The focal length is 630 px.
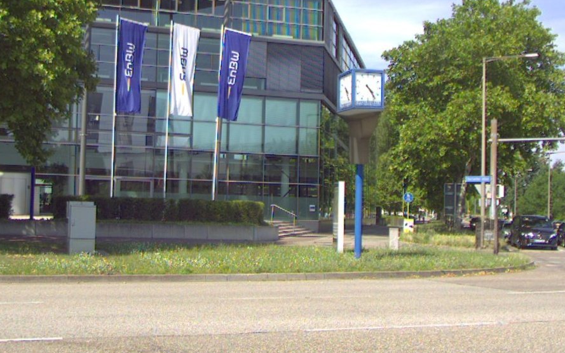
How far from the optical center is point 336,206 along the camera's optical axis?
21295 millimetres

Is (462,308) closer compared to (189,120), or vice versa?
(462,308)

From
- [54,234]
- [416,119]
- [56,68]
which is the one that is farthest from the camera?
[416,119]

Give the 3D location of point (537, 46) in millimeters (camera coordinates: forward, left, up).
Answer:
(41662, -15249, 7592)

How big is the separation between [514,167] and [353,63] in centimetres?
5838

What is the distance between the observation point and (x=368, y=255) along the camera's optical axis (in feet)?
55.5

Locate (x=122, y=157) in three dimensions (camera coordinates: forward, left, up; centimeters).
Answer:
(4678, 1228, 144)

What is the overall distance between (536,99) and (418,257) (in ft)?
83.4

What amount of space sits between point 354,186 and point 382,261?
2.85m

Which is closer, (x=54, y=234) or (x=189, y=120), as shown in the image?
(x=54, y=234)

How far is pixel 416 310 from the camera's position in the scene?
30.3 feet

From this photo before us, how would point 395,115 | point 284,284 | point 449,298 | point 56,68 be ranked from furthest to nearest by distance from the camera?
point 395,115 > point 56,68 > point 284,284 > point 449,298

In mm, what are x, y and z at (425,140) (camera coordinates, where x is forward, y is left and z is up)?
(41280, -8689, 2136)

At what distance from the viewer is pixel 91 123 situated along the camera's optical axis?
130ft

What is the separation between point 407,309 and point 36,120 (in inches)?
579

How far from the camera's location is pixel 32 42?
599 inches

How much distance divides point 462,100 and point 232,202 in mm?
15786

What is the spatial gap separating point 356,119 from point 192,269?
7.06 m

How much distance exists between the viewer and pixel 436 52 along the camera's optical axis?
4293 centimetres

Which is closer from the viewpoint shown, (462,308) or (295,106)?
(462,308)

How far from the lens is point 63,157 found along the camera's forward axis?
45096 millimetres

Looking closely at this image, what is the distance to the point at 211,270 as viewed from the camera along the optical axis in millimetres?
13824

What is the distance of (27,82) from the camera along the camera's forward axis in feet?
51.3
